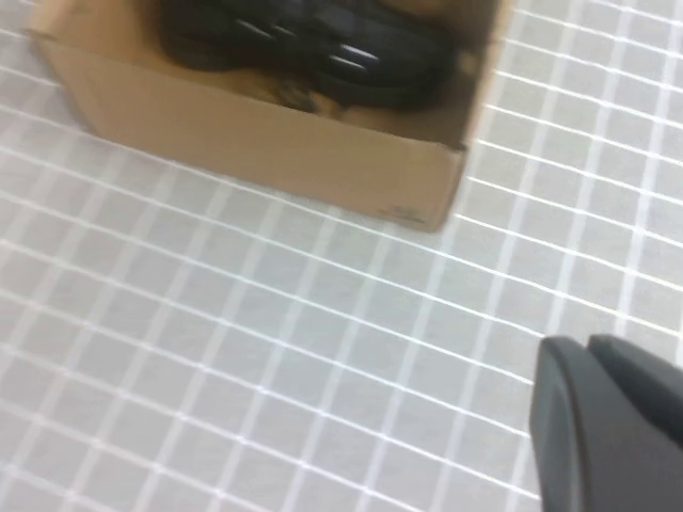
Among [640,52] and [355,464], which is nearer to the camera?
[355,464]

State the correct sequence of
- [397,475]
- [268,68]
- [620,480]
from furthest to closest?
[268,68] → [397,475] → [620,480]

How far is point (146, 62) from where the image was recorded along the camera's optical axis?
0.610 m

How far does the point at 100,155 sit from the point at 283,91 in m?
0.173

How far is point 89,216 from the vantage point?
54.5 centimetres

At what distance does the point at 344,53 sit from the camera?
0.543 metres

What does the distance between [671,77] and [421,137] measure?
9.74 inches

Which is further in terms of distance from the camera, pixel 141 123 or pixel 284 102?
pixel 284 102

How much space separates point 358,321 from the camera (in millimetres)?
507

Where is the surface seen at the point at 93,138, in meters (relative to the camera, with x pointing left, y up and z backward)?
(0.213, 0.112, -0.575)

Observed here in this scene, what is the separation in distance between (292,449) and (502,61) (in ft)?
1.324

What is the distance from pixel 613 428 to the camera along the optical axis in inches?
3.36

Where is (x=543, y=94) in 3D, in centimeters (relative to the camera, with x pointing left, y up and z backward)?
(-19.4, 15.6, -59.5)

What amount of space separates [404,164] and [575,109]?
0.768ft

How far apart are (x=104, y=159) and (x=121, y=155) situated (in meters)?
0.015

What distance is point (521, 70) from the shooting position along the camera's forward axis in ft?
1.989

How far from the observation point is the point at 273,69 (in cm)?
58.8

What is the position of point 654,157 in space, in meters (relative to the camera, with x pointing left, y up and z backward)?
(-0.282, 0.093, -0.567)

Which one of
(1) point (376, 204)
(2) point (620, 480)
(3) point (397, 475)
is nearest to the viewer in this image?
(2) point (620, 480)

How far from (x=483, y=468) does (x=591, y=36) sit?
423 millimetres

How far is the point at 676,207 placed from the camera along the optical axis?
54.7 cm

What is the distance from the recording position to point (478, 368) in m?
0.492

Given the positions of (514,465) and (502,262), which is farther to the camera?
(502,262)
